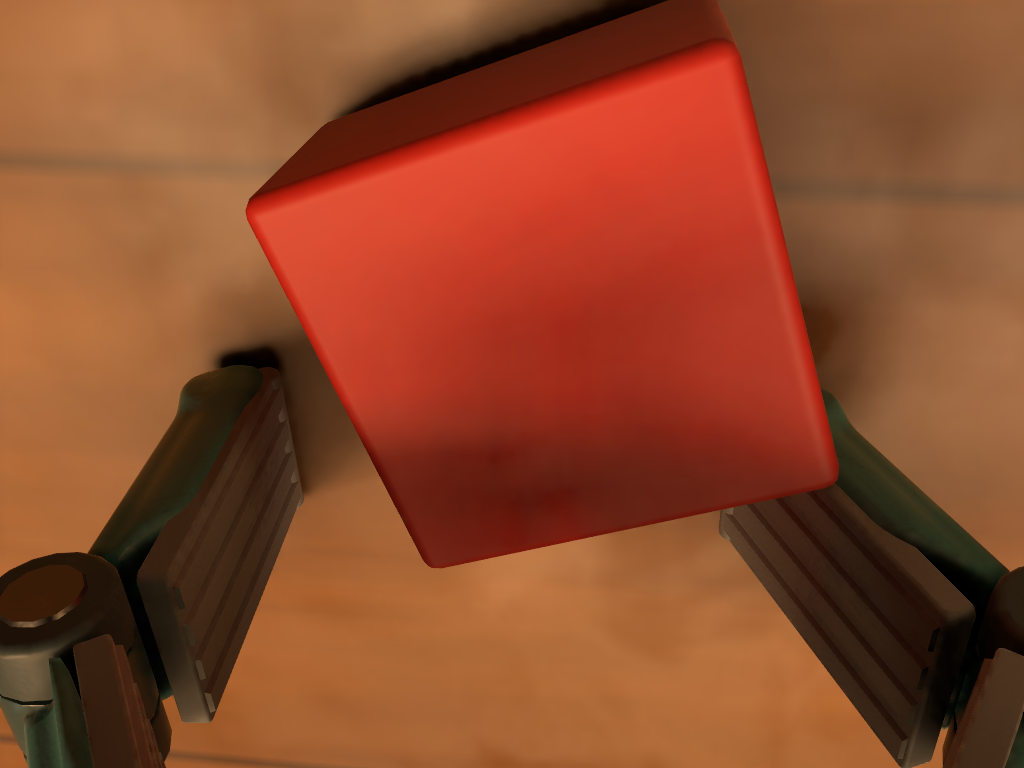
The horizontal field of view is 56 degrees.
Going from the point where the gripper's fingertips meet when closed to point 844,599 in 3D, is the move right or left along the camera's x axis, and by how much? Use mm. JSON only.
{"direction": "right", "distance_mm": 35}

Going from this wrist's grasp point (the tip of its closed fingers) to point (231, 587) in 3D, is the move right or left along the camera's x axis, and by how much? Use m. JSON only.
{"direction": "left", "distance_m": 0.038}

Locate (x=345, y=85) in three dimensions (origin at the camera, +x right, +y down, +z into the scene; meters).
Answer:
(-0.020, -0.037, 0.117)

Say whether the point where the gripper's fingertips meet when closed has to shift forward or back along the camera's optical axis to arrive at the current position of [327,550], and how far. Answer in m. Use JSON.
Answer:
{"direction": "forward", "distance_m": 0.020}

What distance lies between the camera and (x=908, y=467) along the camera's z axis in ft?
0.446

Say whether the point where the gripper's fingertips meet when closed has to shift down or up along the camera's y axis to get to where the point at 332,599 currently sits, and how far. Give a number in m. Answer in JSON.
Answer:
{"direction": "down", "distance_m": 0.025}

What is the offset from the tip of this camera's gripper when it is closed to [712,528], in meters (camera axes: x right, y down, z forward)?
(0.027, 0.011, 0.009)

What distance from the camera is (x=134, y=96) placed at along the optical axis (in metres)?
0.120

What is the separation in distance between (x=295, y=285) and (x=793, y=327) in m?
0.050

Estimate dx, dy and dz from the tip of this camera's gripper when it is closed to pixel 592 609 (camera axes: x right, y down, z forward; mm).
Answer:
(10, 26, 21)

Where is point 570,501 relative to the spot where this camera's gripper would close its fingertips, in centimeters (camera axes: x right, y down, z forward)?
(0.3, 0.2, -2.8)

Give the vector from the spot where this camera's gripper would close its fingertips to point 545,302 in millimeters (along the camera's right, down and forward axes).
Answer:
(0, -20, -40)

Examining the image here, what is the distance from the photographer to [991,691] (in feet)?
0.279

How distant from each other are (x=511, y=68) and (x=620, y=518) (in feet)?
0.169

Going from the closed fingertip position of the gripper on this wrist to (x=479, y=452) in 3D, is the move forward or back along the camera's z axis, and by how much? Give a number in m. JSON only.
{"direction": "back", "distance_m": 0.030}

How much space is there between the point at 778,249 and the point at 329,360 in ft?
0.156

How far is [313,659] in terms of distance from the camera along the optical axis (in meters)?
0.170

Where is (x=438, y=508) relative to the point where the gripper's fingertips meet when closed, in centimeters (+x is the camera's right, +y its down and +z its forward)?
(-1.2, 0.3, -2.5)

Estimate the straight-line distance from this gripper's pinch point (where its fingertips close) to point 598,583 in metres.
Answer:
0.029

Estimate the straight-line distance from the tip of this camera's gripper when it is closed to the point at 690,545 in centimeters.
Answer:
3.0
